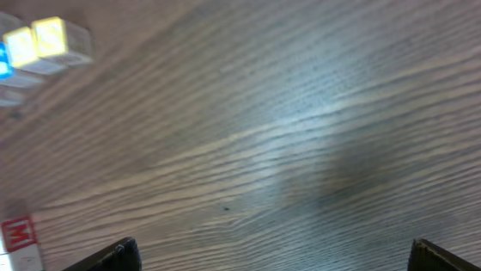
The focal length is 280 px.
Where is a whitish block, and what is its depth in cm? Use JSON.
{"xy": [63, 39], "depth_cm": 23.9}
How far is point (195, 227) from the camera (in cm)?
26.0
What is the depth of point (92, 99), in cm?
27.2
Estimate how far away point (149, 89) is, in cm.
26.0
